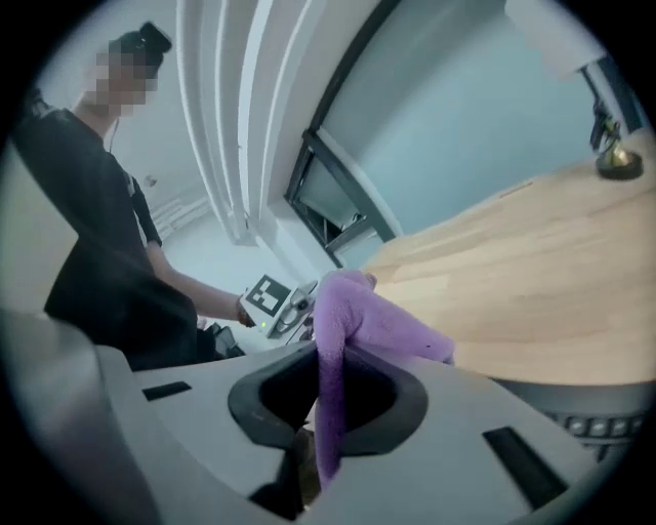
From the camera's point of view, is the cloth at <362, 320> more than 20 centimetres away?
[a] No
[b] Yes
a
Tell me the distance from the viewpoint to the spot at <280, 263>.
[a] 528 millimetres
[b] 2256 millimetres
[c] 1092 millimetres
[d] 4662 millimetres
b
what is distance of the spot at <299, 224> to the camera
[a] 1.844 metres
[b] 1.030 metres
a
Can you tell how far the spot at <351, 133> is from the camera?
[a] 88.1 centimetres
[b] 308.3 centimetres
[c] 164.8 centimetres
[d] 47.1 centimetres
a
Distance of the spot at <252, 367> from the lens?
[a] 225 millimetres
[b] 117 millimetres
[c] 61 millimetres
c
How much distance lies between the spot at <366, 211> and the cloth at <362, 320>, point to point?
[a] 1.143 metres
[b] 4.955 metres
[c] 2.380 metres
a
